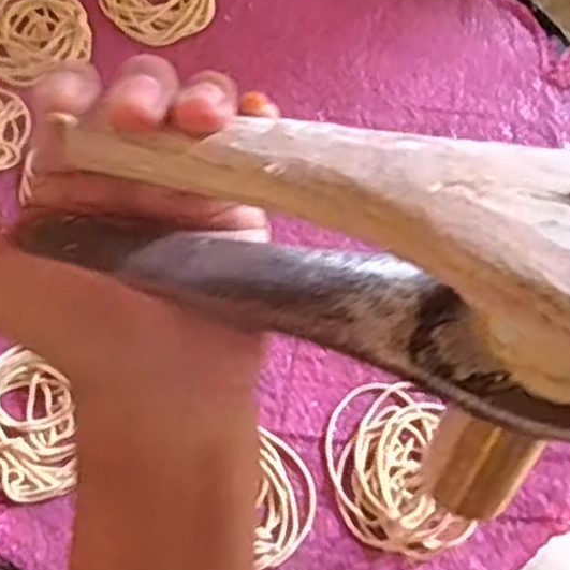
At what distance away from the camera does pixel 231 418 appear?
269 millimetres

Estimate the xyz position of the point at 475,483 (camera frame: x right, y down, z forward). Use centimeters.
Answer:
(6.9, 7.3, 32.1)

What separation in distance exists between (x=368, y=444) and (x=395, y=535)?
4.0 cm

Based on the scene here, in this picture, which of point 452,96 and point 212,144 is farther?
point 452,96

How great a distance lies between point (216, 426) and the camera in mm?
264

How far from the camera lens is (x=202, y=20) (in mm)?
474

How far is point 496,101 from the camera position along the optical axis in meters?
0.466

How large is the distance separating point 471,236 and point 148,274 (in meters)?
0.101

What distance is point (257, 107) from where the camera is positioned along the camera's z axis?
0.787 ft

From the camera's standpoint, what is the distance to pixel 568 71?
475mm

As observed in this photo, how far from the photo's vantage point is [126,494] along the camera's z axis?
256mm

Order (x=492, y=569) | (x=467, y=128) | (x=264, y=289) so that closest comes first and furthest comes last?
(x=264, y=289) → (x=492, y=569) → (x=467, y=128)

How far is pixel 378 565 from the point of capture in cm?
37.7

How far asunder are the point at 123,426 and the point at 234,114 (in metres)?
0.098

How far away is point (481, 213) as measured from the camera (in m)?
0.218

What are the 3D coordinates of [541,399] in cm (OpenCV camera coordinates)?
(7.3, 3.3, 25.1)

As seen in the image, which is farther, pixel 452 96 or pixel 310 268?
pixel 452 96

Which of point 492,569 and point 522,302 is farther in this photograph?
point 492,569

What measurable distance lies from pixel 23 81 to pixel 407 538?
0.303m

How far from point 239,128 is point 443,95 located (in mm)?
262

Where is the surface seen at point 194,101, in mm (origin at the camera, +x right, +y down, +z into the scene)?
(-24, -49, 225)

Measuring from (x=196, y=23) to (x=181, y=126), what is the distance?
266 millimetres

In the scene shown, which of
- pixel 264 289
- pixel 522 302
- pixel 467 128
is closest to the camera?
pixel 522 302
